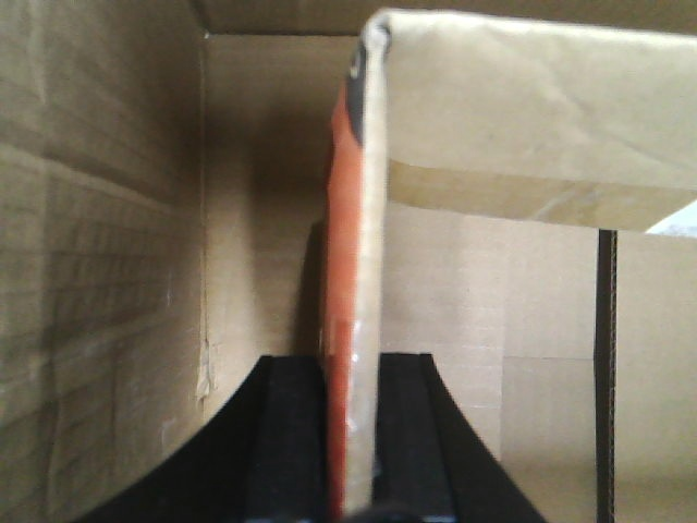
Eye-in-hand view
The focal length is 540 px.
From the viewpoint of this photo, the surface at (95, 160) is 13.8cm away.
The distance between the lens and the surface at (433, 118) is 11.0cm.
The distance from the surface at (115, 309) to the surface at (292, 402) is 8.5cm.
Checking the surface at (115, 309) against the surface at (662, 324), the farther from the camera turns out to be the surface at (662, 324).
